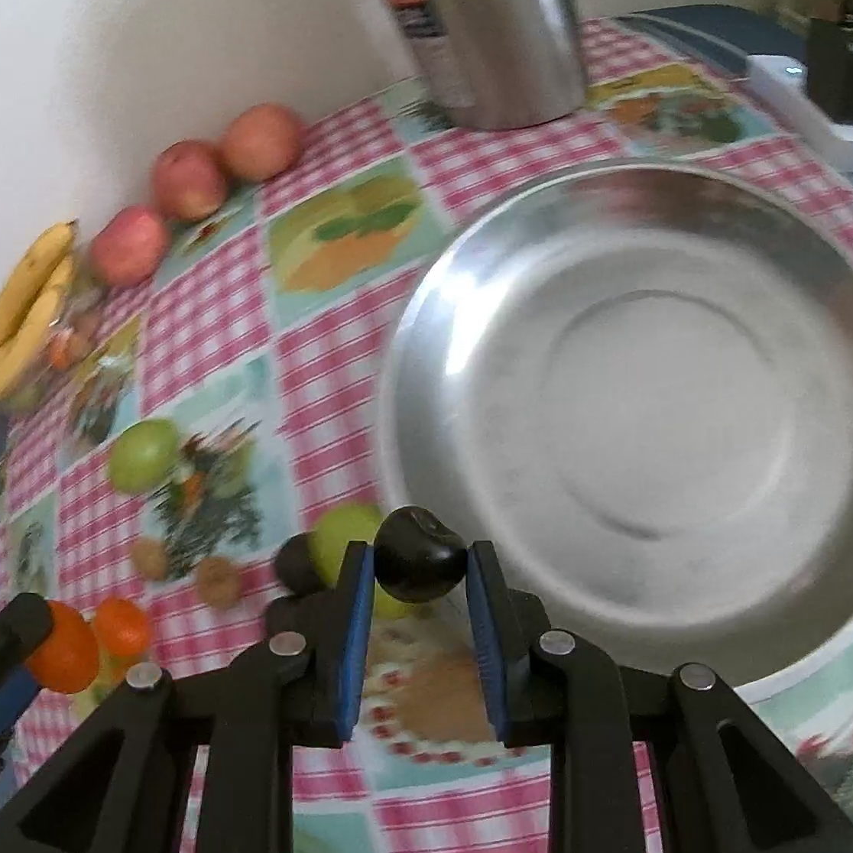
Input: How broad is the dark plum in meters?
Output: roughly 0.026 metres
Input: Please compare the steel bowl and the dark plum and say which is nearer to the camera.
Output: the dark plum
